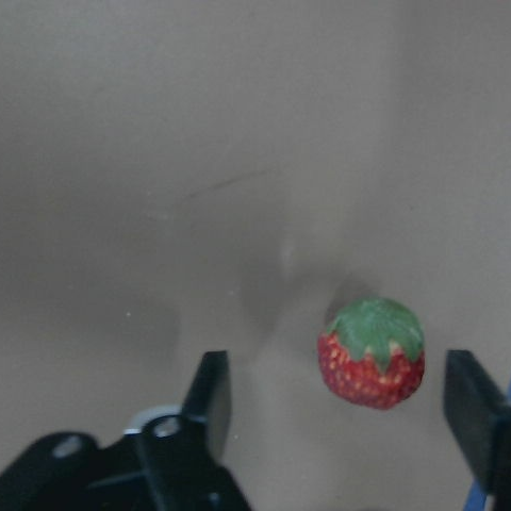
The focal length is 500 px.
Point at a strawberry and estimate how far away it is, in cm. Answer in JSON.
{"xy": [372, 356], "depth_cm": 13.5}
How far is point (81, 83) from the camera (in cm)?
12.2
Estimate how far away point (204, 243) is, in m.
0.144
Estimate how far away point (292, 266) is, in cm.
15.0
